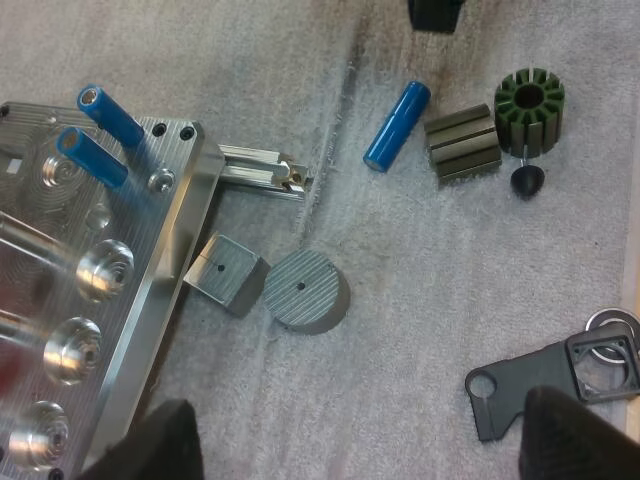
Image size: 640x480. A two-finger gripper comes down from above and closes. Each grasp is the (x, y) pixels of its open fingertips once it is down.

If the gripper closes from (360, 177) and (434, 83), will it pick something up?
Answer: Yes

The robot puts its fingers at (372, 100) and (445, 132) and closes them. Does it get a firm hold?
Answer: No

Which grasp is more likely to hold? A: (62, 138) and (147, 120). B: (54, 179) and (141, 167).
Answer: B

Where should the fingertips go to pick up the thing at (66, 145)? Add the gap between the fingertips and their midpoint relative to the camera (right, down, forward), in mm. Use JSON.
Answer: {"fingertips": [[54, 175], [141, 166]], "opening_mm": 64, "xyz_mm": [-151, -52, 394]}

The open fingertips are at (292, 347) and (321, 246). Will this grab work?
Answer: Yes

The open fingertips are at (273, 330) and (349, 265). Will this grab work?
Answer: Yes

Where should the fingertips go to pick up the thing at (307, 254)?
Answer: [[274, 337], [347, 256]]

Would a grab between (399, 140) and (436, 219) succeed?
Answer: No

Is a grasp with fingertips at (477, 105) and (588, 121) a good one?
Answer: Yes

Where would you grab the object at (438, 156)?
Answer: [[440, 103], [492, 205]]

